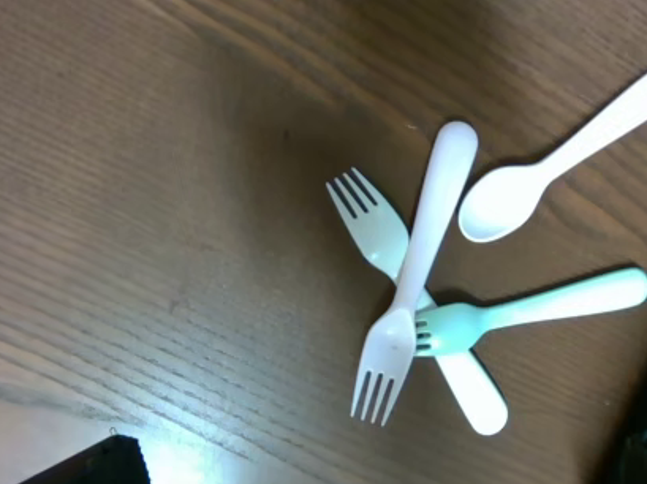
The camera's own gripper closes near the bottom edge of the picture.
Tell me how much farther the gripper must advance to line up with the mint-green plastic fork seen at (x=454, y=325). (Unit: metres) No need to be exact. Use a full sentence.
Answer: The forward distance from the fingertips along the tool axis to the mint-green plastic fork seen at (x=454, y=325) is 0.16 metres.
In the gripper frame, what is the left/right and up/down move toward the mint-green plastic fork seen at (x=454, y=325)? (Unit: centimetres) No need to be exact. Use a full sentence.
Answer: Aligning the claw with the mint-green plastic fork seen at (x=454, y=325) in the gripper's frame takes 4 centimetres right and 6 centimetres down.
